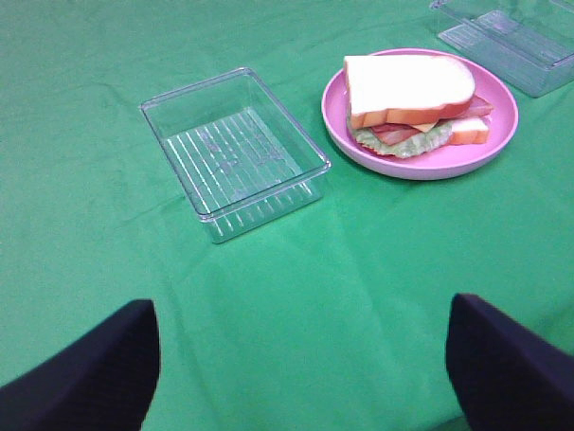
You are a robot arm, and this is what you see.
Input: Is the gripper currently to the right of the round pink plate seen at <447, 161>, so that it must move left?
Output: no
Input: Quick one: lateral offset from the jaws to the bread slice seen at <407, 89>?
Output: For the bread slice seen at <407, 89>: 11.8 centimetres right.
Input: If the hand keeps moving straight where it points, how far until the fingertips are level with the bread slice seen at <407, 89>?
Output: About 40.2 centimetres.
Input: Along the gripper's own up/down axis, how far is the bread slice seen at <407, 89> from the gripper's pointing line?
Output: Move 1.3 centimetres up.
Input: If the hand keeps moving straight where it points, how far until the fingertips are level with the round pink plate seen at <447, 161>?
Output: Around 37.2 centimetres forward.
